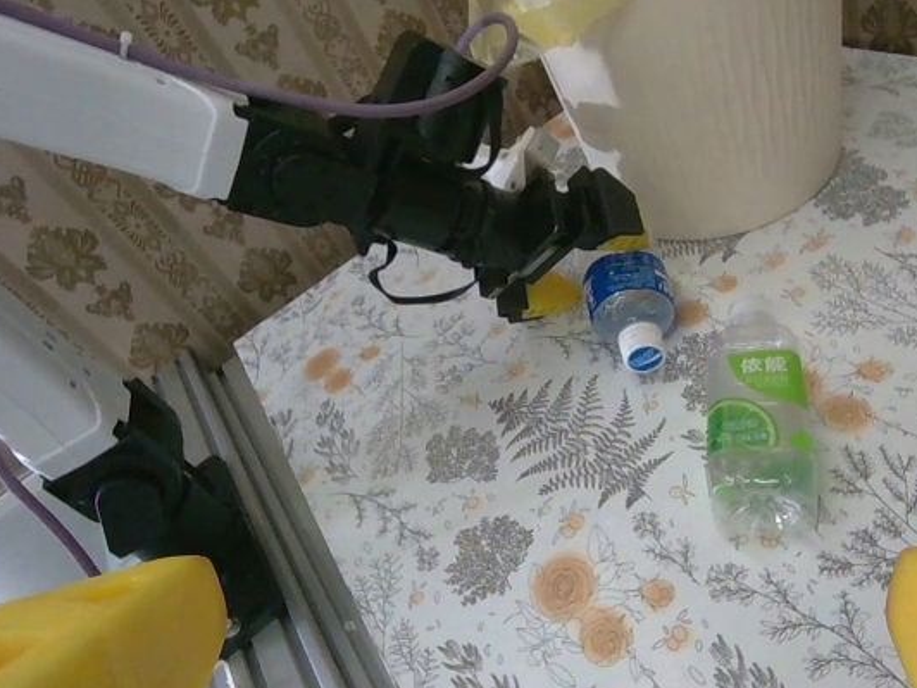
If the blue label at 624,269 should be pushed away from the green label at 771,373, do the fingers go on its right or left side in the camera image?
right
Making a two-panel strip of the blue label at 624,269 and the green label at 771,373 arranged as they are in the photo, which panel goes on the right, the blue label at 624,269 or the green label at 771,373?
the green label
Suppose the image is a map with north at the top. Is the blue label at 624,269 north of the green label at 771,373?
yes
